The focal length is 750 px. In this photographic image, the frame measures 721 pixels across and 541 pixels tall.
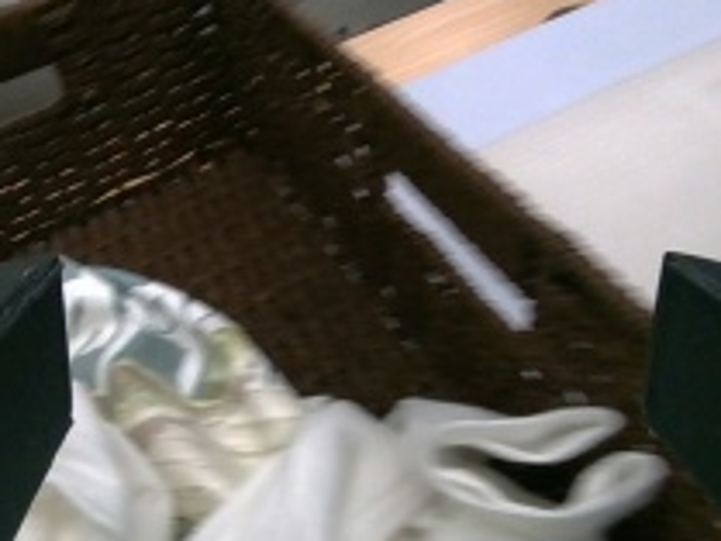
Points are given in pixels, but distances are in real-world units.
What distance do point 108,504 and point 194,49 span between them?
0.245 metres

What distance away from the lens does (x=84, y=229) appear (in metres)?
0.376

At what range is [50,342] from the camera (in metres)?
0.091

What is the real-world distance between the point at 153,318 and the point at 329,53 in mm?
118

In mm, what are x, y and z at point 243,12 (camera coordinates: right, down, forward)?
(-53, -116, 329)

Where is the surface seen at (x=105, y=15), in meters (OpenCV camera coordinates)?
(-0.117, -0.117, 0.330)

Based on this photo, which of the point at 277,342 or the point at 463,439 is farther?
the point at 277,342

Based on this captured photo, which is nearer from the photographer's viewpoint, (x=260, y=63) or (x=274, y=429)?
(x=274, y=429)

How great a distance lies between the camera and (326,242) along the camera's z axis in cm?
35.6

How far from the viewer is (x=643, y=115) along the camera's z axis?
1.321ft

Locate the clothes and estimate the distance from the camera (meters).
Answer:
(322, 525), 0.189 meters

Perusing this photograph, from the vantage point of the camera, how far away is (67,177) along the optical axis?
36.4 cm

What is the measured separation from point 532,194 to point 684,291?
0.928ft

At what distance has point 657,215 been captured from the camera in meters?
0.357

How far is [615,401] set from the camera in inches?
8.15

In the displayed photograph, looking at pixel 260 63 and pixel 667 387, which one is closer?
pixel 667 387

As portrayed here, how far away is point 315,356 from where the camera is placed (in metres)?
0.316

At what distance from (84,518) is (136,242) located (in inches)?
7.89
